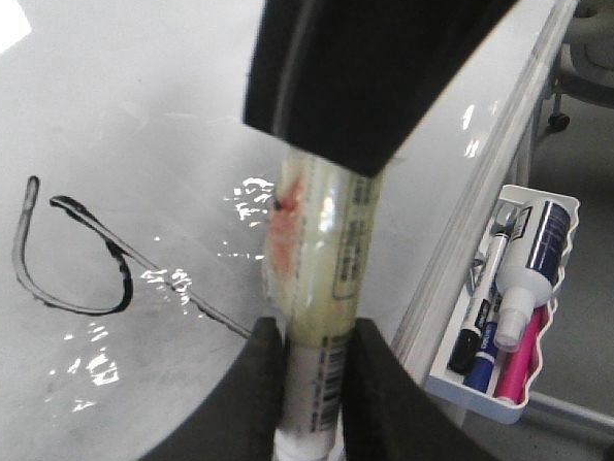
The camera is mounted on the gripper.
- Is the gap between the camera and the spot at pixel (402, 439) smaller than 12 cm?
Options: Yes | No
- Yes
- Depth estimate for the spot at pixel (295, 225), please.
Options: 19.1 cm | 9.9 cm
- 9.9 cm
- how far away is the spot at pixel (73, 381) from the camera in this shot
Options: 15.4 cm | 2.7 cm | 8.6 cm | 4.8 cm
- 15.4 cm
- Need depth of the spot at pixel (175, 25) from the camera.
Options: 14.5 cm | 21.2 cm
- 21.2 cm
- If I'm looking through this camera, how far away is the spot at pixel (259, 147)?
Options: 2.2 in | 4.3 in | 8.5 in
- 8.5 in
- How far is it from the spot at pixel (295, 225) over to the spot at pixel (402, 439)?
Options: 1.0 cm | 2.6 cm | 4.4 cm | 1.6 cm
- 4.4 cm
